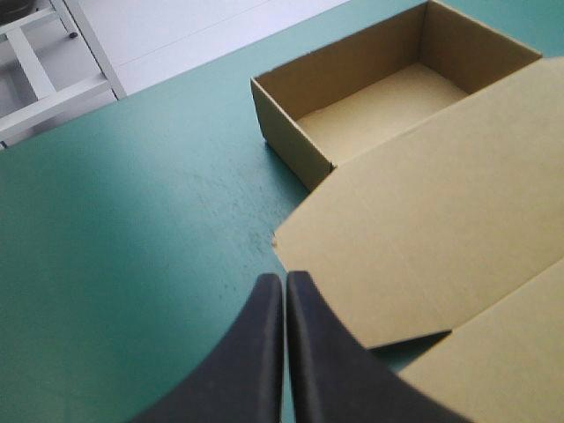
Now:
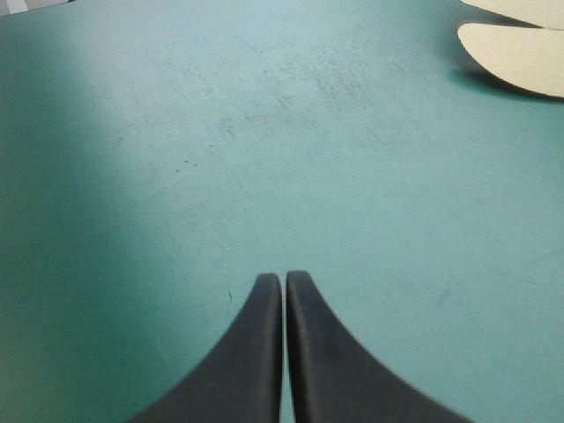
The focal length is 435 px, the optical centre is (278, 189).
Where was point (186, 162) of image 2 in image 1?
[225, 287]
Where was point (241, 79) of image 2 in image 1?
[259, 186]
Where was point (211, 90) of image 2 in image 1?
[235, 202]
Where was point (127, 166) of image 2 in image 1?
[176, 297]
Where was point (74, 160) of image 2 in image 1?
[131, 295]
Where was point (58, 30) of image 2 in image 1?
[90, 145]
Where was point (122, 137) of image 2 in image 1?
[166, 265]
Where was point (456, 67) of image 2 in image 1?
hidden
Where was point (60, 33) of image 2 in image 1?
[92, 148]
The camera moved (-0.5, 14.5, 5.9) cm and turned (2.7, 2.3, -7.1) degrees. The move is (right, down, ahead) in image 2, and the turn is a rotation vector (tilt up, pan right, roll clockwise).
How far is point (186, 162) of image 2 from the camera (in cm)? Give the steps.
Same point in image 1: (225, 287)
Lens distortion: small
Without the rotation = (225, 287) rotated by (-2.7, -2.3, 7.1) degrees = (193, 301)
Disparity in y = 301 - 162 = 139 px
Pixels from centre = 301 - 189 = 112 px
Depth = (focal length × move down - pixels from centre × move ahead) / disparity = (435 × 14.5 - 112 × 5.9) / 139 = (6307.5 - 660.8) / 139 = 5646.7 / 139 = 40.6 cm
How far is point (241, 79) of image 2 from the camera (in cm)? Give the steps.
Same point in image 1: (259, 186)
Lens distortion: small
Without the rotation = (259, 186) rotated by (-2.7, -2.3, 7.1) degrees = (241, 203)
Disparity in y = 203 - 79 = 124 px
Pixels from centre = 203 - 189 = 14 px
Depth = (focal length × move down - pixels from centre × move ahead) / disparity = (435 × 14.5 - 14 × 5.9) / 124 = (6307.5 - 82.6) / 124 = 6224.9 / 124 = 50.2 cm
